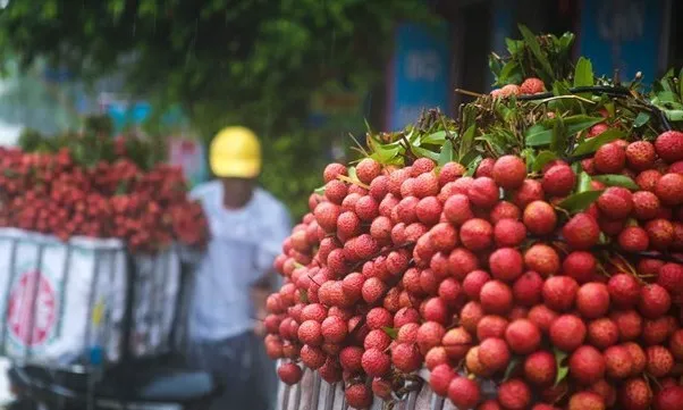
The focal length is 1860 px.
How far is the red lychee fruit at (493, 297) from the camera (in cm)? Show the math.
Opposite edges: (496, 280), (496, 314)
Real size ≈ 3.5 cm
Size in pixels = 314 − 280 = 34 px
Distance from the camera = focal length × real size / size in pixels = 1860 × 3.5 / 34 = 191.5 cm
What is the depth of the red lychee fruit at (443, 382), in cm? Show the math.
Opposite edges: (447, 364), (434, 392)
Real size ≈ 3.2 cm
Size in pixels = √((447 − 434)² + (392 − 364)²) = 31 px
Distance from the camera = focal length × real size / size in pixels = 1860 × 3.2 / 31 = 192.0 cm
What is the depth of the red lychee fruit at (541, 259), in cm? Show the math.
Opposite edges: (523, 259), (560, 259)
Real size ≈ 3.7 cm
Size in pixels = 560 − 523 = 37 px
Distance from the camera = focal length × real size / size in pixels = 1860 × 3.7 / 37 = 186.0 cm
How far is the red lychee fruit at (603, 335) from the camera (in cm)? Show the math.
Opposite edges: (587, 333), (619, 333)
Real size ≈ 3.2 cm
Size in pixels = 619 − 587 = 32 px
Distance from the camera = focal length × real size / size in pixels = 1860 × 3.2 / 32 = 186.0 cm
